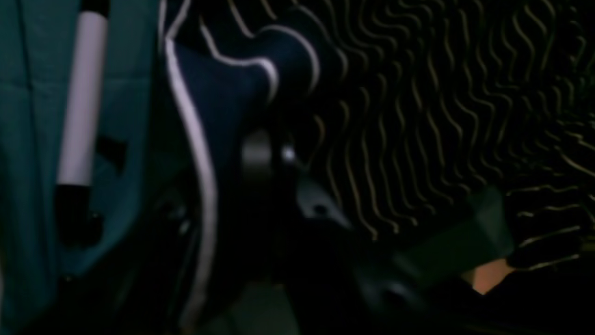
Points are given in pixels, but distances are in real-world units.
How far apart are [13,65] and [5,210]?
0.077m

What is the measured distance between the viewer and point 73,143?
7.39 inches

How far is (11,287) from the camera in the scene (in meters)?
0.170

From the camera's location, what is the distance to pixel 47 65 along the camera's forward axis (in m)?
0.192

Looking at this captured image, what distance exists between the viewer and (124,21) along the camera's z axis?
0.747 ft

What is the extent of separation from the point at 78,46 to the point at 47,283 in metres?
0.131

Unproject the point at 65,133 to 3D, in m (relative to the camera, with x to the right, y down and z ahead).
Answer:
(-0.126, -0.019, 0.188)

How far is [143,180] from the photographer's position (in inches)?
8.67

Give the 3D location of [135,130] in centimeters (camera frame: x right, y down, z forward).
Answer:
(-10.2, -2.3, 22.2)

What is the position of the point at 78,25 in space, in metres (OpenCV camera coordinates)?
(-0.124, -0.081, 0.200)

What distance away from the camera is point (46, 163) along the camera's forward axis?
18.4 centimetres

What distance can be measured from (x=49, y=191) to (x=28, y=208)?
0.014 m

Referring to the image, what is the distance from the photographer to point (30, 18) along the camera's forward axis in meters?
0.190

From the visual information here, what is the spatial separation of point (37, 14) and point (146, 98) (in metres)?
0.073

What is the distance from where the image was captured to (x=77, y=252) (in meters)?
0.192

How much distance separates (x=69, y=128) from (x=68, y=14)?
70mm

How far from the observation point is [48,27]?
196 millimetres

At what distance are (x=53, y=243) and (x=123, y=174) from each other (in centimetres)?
5.4
